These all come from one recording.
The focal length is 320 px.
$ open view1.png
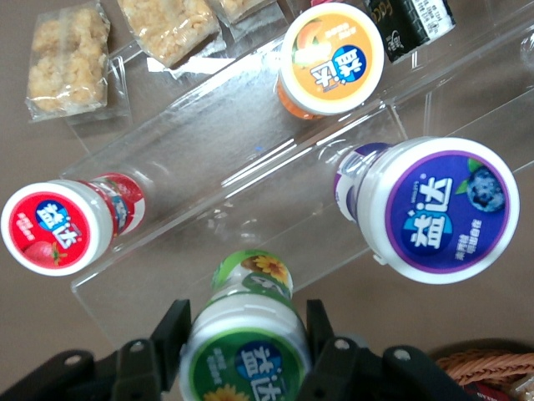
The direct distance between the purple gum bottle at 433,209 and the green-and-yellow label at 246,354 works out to 9 centimeters.
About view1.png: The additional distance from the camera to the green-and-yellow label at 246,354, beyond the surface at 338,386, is 4 centimeters.
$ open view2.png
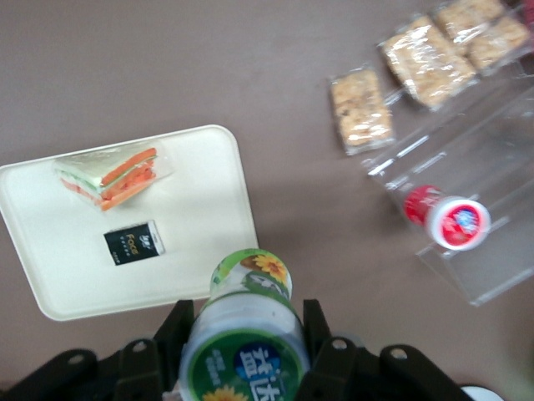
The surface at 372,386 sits 9 centimeters from the camera.
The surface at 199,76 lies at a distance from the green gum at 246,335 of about 41 centimeters.
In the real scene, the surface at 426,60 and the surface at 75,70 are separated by 48 centimeters, point to point.
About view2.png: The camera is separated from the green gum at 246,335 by 12 centimeters.
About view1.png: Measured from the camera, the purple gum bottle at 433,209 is 12 centimeters away.
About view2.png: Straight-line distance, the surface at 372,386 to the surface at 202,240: 44 centimeters.
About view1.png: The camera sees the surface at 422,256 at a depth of 12 centimeters.
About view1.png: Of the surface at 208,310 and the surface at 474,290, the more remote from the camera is the surface at 474,290.
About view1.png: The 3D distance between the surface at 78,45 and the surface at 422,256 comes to 33 centimeters.
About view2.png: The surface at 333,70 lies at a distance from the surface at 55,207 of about 47 centimeters.
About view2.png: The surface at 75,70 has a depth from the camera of 45 centimeters.
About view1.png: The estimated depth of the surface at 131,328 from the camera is 22 centimeters.
